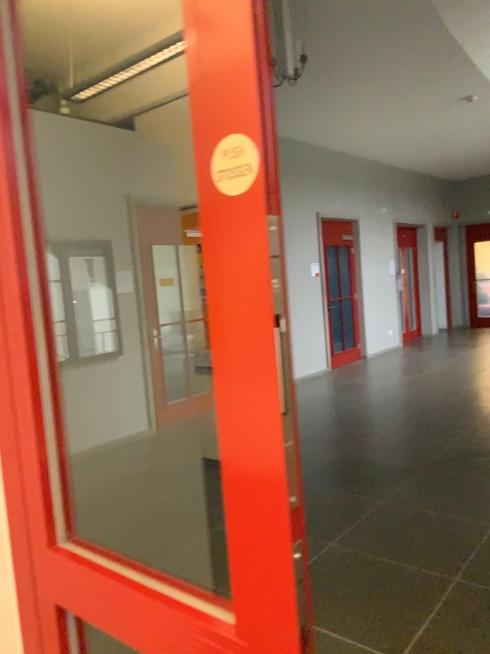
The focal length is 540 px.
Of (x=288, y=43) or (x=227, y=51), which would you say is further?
(x=288, y=43)

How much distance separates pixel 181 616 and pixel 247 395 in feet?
1.06

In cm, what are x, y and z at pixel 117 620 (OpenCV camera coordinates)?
(-18, 43, 77)

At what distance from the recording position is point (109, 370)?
4.33 ft

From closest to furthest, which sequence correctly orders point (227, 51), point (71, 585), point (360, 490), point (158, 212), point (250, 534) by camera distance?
point (227, 51)
point (250, 534)
point (71, 585)
point (158, 212)
point (360, 490)

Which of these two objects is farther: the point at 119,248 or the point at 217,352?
the point at 119,248

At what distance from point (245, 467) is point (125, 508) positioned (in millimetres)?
883

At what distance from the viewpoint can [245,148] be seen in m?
0.54

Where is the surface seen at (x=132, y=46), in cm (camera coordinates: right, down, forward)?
(-81, -199, 393)

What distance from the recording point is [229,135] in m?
0.55

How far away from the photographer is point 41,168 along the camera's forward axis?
116 cm

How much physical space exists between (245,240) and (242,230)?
0.01m

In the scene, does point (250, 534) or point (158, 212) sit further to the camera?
point (158, 212)

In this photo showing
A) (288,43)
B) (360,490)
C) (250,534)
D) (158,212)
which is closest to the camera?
(250,534)

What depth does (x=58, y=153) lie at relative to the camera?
3.95 feet

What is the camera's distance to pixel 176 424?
58.7 inches

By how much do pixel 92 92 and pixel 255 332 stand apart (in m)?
3.29

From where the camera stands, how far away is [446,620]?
7.58ft

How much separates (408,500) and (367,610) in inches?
48.0

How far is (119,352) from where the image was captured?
1.35 m

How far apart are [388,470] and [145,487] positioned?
3.04m

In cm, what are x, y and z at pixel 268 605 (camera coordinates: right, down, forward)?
(3, 31, 58)

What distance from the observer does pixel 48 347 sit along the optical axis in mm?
888
